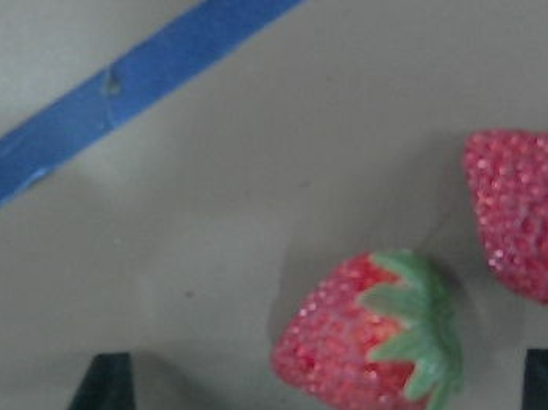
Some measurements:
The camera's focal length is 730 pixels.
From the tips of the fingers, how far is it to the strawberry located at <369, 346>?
~37 millimeters
